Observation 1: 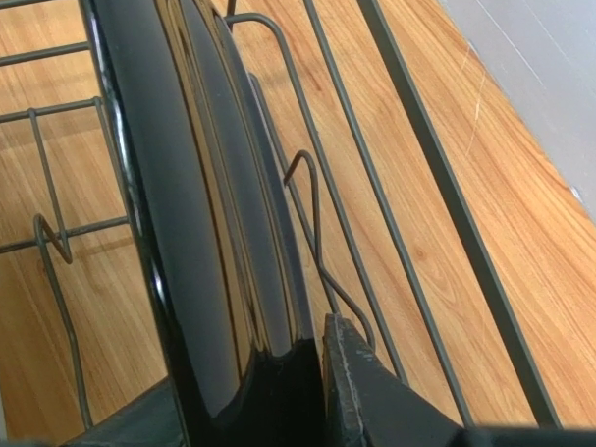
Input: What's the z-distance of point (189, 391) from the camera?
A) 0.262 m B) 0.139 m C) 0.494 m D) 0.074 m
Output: D
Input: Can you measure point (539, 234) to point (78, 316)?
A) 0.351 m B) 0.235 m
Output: B
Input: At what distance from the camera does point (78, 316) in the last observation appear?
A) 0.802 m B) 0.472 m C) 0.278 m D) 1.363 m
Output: C
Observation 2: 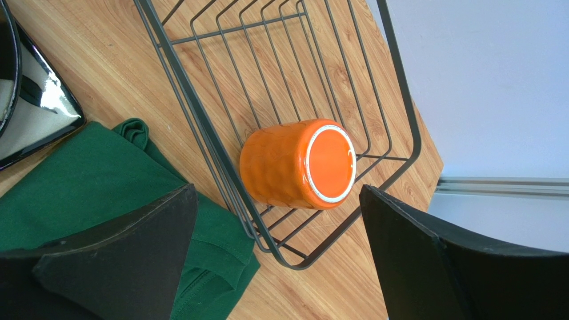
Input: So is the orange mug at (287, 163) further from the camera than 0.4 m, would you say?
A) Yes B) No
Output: B
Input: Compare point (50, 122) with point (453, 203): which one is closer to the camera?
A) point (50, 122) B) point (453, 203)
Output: A
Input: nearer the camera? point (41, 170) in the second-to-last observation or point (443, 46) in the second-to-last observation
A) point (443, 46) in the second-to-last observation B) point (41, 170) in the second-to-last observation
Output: B
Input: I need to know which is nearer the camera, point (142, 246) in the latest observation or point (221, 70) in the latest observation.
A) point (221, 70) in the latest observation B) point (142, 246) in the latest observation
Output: B
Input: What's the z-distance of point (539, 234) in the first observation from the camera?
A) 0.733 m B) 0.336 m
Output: B
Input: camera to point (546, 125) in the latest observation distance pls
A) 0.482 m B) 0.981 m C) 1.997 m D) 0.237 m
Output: A
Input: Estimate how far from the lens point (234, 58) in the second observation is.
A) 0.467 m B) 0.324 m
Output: B
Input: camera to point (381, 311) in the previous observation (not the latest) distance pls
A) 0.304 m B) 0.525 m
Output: A
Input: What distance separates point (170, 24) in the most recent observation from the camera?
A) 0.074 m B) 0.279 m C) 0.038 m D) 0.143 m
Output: B
